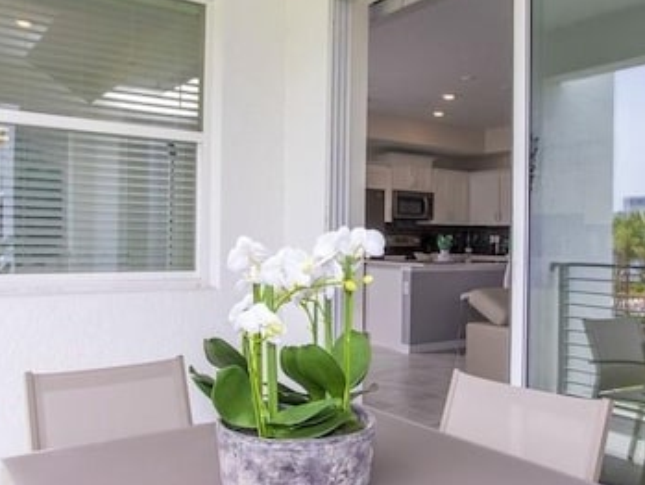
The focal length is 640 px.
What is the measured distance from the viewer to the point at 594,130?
2021 mm

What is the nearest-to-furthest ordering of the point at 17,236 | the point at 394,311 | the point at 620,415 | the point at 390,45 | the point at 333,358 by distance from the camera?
the point at 333,358, the point at 620,415, the point at 17,236, the point at 390,45, the point at 394,311

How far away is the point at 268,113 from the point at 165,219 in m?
0.78

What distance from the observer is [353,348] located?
1.12 meters

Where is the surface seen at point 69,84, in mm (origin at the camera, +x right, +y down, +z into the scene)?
(-1147, -718, 2952)

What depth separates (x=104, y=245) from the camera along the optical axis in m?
3.05

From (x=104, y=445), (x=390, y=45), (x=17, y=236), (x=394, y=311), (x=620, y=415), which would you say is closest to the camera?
(x=104, y=445)

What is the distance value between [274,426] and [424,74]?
5.27m

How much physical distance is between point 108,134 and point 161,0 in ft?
2.40

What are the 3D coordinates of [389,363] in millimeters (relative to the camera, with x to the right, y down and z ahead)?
(615, 1108, 5775)

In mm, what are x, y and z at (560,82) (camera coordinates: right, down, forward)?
(811, -542, 2130)

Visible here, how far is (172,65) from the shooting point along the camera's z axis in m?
3.23

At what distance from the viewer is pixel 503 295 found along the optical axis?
462 centimetres

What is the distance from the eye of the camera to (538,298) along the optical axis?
7.21ft

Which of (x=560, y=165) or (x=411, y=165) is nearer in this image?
(x=560, y=165)

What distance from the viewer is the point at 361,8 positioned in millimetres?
3251

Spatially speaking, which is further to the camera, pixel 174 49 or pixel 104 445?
pixel 174 49

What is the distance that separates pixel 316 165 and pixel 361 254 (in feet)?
7.22

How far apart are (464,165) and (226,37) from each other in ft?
22.1

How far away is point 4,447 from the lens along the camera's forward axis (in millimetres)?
2714

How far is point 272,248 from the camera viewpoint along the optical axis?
346cm

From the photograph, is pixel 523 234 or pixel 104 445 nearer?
pixel 104 445

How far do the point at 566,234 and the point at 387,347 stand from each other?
4619 millimetres
